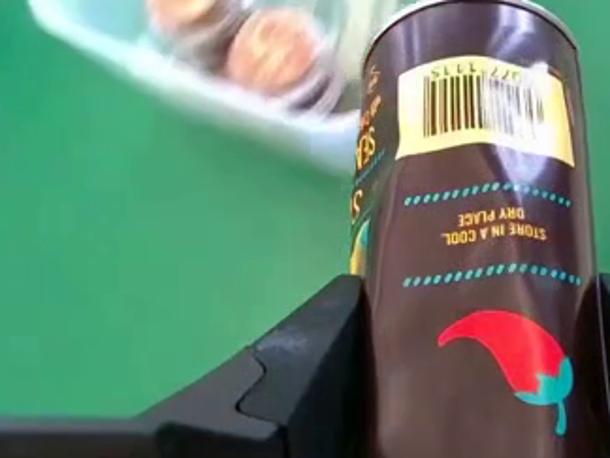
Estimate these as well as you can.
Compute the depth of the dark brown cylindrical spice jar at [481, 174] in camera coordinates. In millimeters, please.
approx. 92mm
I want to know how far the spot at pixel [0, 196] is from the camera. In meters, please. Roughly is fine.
approx. 0.31m
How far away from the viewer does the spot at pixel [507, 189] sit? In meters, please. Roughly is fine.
approx. 0.09m
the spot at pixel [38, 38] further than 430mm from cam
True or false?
false
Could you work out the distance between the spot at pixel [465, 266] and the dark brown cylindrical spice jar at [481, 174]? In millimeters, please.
approx. 16mm
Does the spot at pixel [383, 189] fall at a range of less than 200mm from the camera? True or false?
true
